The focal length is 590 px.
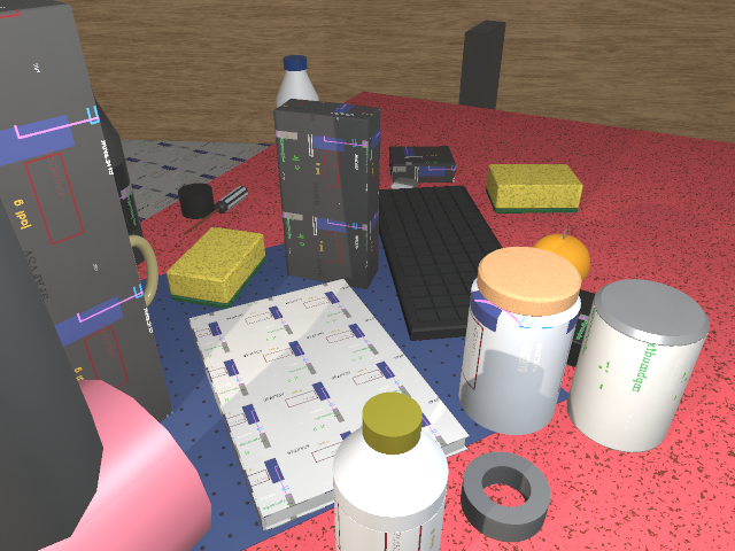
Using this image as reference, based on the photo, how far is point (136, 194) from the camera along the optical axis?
2.62m

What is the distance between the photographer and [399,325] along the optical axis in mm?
561

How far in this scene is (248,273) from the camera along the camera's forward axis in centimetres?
61.5

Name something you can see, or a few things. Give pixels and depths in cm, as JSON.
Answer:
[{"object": "box", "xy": [330, 189], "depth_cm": 56.1}, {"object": "cap", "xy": [196, 200], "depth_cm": 72.8}, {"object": "book", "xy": [304, 390], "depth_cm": 46.6}, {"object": "can", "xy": [635, 363], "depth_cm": 38.9}]

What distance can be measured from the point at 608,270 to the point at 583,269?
82 millimetres

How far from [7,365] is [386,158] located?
770 millimetres

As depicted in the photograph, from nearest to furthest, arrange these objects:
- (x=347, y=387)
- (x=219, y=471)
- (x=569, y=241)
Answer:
1. (x=219, y=471)
2. (x=347, y=387)
3. (x=569, y=241)

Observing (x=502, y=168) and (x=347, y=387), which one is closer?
(x=347, y=387)

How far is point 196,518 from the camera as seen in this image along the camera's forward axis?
0.25 metres

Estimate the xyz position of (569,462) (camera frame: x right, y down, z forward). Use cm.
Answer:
(14.7, 13.6, 42.9)

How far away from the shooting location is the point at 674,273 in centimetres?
63.9

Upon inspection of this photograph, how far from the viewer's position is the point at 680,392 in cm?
40.6

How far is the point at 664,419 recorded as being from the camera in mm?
416

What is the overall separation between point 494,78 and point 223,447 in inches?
71.43

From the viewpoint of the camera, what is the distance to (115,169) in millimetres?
590

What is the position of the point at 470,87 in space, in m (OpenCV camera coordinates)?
(0.329, -0.601, 1.885)

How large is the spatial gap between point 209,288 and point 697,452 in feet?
1.43

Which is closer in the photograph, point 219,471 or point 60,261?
point 60,261
